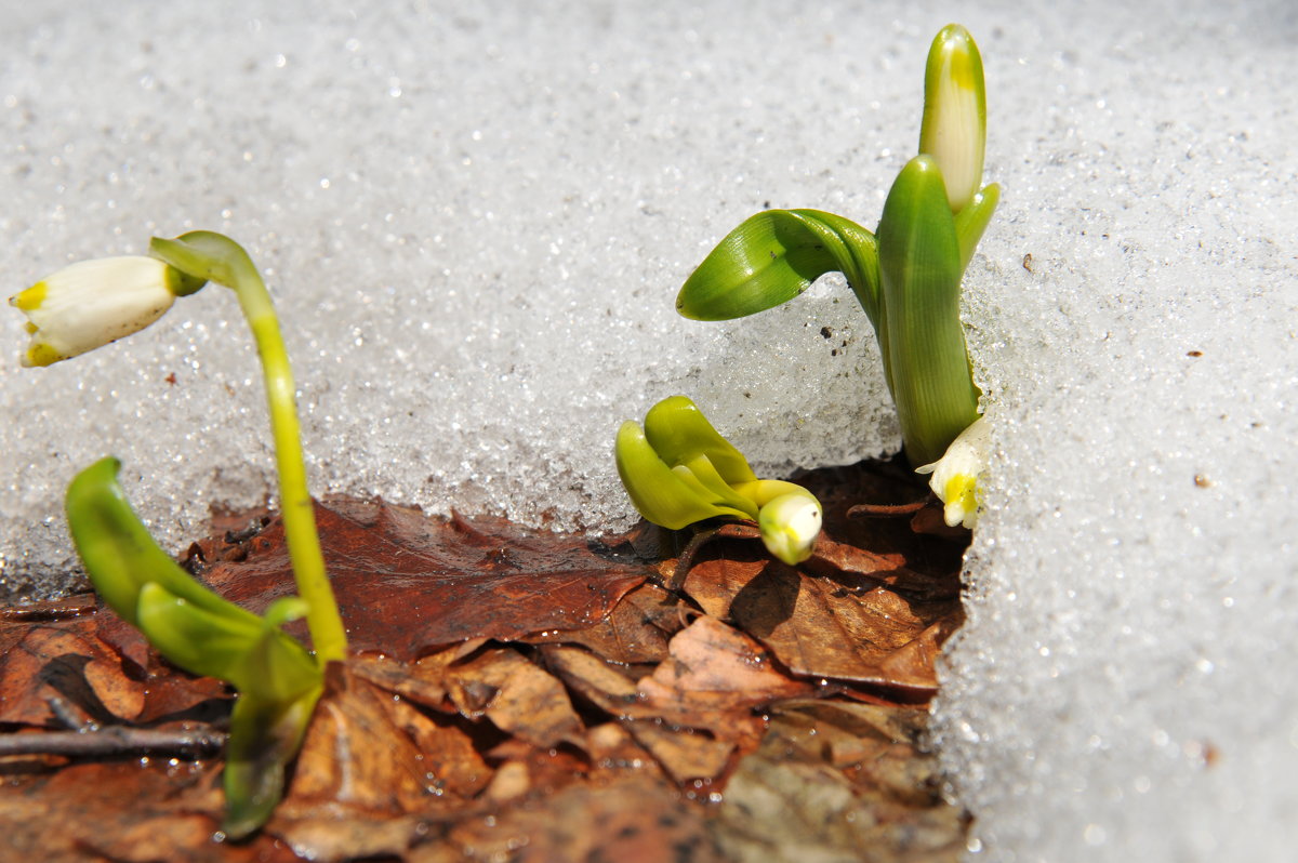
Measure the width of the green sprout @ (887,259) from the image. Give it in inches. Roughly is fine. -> About 1 inch
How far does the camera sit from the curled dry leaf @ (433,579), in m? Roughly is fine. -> About 0.18 meters
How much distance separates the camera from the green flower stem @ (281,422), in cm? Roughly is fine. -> About 14 centimeters
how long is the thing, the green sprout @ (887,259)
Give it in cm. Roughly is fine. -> About 6 centimeters
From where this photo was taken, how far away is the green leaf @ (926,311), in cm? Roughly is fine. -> About 16 centimeters
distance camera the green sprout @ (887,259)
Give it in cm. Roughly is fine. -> About 16 centimeters
